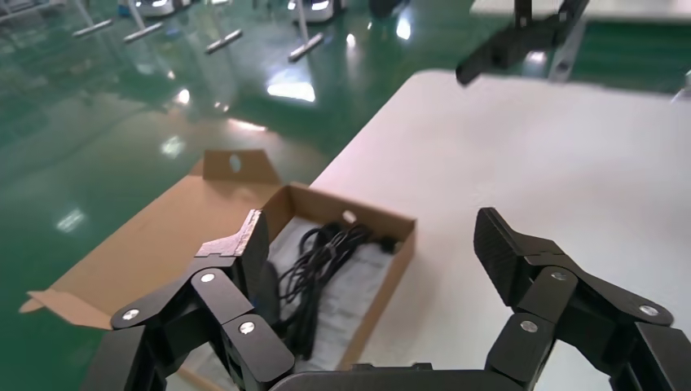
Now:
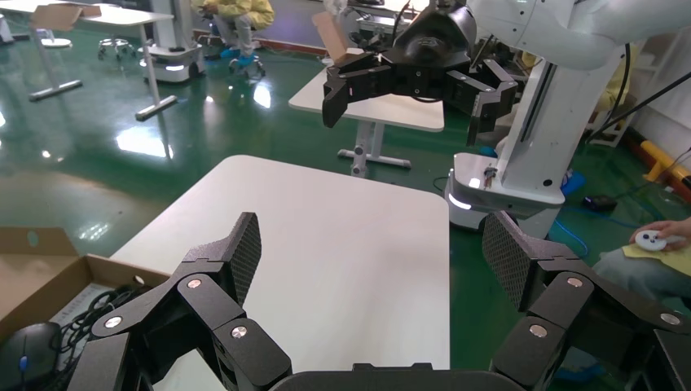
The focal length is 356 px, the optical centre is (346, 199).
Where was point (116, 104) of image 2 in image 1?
[270, 49]
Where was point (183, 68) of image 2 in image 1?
[328, 5]
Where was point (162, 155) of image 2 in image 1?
[311, 98]
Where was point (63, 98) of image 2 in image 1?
[229, 48]
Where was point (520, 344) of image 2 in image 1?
on the gripper
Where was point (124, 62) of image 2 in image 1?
[273, 8]
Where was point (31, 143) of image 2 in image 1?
[207, 92]
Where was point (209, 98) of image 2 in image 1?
[351, 35]
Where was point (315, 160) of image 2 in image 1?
hidden
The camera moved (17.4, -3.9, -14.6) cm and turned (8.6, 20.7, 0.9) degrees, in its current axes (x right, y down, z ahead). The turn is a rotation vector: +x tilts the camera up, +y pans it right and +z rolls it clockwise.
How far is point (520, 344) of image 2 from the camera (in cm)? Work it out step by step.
In image 1: it moves with the camera, so can't triangulate
Estimated depth ≈ 7.9 cm
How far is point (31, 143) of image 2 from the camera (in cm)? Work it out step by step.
In image 1: (207, 92)
Lens distortion: small
Without the rotation = (207, 92) rotated by (-8.6, -20.7, -0.9) degrees = (33, 134)
Shift in y = 134 − 143 = -9 px, too small to triangulate
Estimated depth ≈ 231.6 cm
